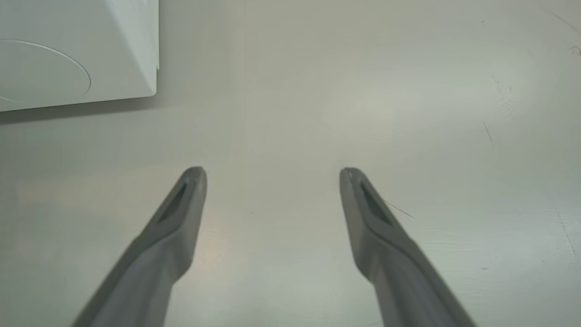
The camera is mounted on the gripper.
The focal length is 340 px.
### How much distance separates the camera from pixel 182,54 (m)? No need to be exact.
Estimated at 0.46 m.

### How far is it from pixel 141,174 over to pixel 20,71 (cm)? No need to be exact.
About 15 cm, straight-line.

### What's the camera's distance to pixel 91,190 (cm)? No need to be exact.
36 cm from the camera.

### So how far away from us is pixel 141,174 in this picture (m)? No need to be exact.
0.38 m from the camera.

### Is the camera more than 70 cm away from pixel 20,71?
No

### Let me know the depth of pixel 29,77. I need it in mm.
Depth: 310 mm.

